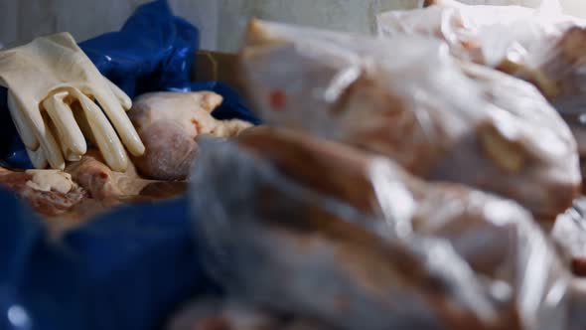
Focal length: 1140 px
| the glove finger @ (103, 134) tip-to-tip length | 85 mm |
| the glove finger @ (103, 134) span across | 19 mm |
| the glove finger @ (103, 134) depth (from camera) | 1027 mm |
